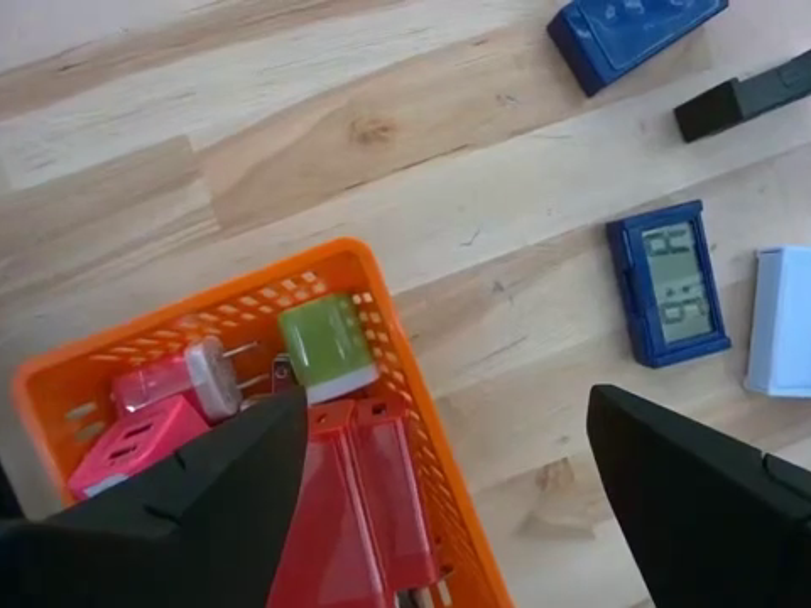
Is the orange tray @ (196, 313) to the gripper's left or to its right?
Left.
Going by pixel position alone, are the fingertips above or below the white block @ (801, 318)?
Below.
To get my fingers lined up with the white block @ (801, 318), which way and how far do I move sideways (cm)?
Right by 14.9 cm.
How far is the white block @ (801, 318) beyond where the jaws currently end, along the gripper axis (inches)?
4.2 in.
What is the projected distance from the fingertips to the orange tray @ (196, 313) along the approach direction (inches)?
2.2 in.
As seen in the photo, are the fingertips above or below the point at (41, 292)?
Below.
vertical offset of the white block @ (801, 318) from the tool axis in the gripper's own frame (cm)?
Down by 2.2 cm.
